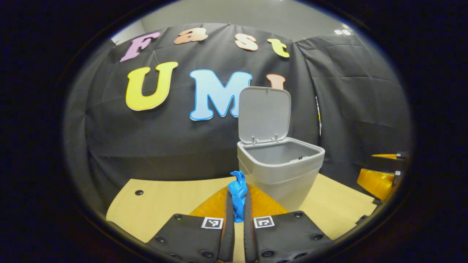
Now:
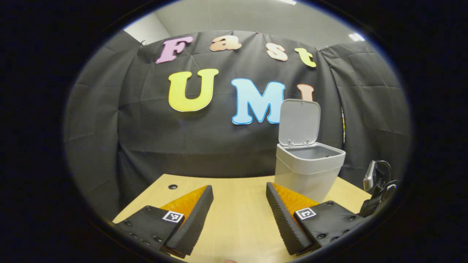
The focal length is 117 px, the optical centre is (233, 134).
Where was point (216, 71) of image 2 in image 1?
[175, 63]
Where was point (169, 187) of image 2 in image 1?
[135, 193]
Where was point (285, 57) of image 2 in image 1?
[255, 47]
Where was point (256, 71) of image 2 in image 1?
[220, 62]
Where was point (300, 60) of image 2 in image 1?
[272, 51]
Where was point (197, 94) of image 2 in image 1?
[154, 90]
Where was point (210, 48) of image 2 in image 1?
[174, 42]
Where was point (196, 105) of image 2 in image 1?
[152, 102]
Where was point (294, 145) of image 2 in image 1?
[260, 143]
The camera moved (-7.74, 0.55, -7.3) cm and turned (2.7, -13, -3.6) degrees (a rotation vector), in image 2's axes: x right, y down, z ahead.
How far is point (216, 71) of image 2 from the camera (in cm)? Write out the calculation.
Same point in image 1: (175, 63)
Lens distortion: too large to triangulate
Depth by eye: about 70.9 cm
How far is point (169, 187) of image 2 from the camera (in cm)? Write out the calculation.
Same point in image 1: (135, 193)
Lens distortion: too large to triangulate
Depth by eye: about 53.6 cm
